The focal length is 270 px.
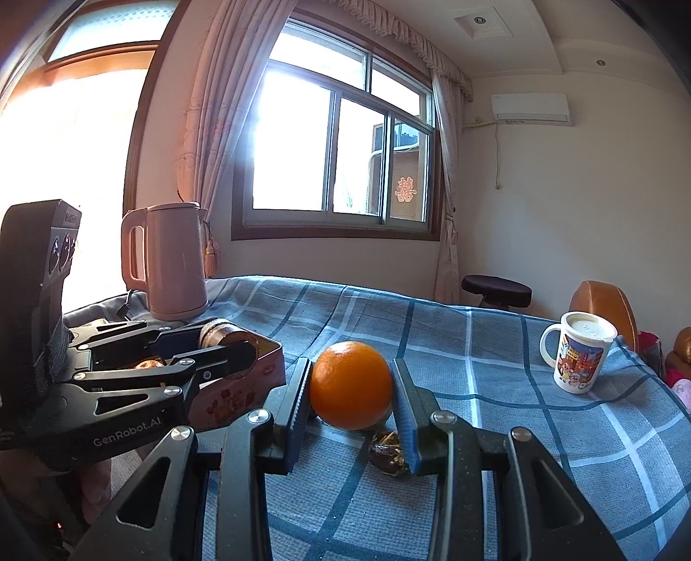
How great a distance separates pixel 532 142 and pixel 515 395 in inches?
100.06

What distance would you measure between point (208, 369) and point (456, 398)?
26.7cm

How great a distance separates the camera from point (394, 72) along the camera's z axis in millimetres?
1621

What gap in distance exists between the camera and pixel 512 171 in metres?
1.91

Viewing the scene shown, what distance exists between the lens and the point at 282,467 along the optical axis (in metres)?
0.07

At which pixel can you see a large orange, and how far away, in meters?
(351, 396), 0.095 meters

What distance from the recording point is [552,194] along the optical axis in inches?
66.02

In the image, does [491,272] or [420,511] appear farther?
[491,272]

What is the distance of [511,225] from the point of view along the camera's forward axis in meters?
2.04

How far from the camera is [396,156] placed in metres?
1.93

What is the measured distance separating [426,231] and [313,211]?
3.871ft

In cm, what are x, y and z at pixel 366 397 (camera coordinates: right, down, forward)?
(0.7, 3.8, 9.6)

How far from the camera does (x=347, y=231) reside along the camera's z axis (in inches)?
64.36

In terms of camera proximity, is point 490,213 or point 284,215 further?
point 490,213

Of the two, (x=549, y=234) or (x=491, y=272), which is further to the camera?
(x=491, y=272)

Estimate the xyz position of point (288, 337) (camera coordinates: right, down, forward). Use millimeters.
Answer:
(-96, 64, 414)

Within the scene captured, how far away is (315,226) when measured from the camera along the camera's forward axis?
1.48 meters

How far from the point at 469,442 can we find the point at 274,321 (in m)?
0.43
